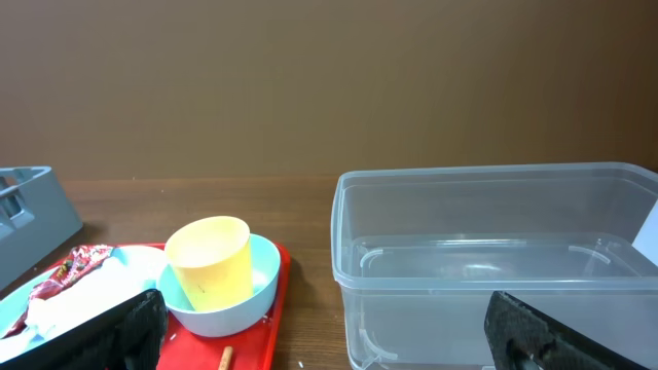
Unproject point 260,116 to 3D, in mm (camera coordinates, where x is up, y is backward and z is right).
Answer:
(124, -610, -119)

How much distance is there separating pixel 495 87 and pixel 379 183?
31.2 cm

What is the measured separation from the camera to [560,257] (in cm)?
38.6

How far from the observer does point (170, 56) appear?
0.575 m

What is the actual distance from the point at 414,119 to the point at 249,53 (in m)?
0.305

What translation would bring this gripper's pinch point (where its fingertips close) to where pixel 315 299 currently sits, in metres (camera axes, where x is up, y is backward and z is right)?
(-0.088, -0.262, -0.011)

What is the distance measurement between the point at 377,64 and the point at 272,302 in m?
0.404

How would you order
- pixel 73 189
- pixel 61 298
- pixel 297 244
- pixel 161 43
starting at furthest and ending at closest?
pixel 73 189, pixel 161 43, pixel 297 244, pixel 61 298

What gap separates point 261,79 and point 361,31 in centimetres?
18.6

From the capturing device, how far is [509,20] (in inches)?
19.48

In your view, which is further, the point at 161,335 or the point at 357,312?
the point at 357,312

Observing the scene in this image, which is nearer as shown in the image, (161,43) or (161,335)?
(161,335)

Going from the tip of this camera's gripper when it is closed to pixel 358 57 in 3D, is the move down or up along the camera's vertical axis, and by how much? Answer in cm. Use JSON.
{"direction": "up", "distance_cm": 24.3}

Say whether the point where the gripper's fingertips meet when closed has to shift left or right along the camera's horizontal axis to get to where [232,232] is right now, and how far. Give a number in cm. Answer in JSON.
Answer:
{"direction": "left", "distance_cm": 8.9}

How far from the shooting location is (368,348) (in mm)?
289

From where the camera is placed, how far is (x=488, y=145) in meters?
0.591

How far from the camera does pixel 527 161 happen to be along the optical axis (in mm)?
599

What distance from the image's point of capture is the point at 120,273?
0.393 m

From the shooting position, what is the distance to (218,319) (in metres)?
0.290

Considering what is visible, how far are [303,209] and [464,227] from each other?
0.240 meters

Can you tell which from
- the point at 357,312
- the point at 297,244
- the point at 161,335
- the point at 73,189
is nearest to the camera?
the point at 161,335

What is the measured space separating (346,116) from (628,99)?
451mm

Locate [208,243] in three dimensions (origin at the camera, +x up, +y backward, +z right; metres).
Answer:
(-0.055, -0.313, -0.111)

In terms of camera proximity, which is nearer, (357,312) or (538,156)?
(357,312)

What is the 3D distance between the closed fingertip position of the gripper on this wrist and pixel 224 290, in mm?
216

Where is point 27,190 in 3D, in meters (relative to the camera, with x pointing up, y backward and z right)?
(-0.008, -0.440, -0.398)

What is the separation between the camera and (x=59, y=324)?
310 mm
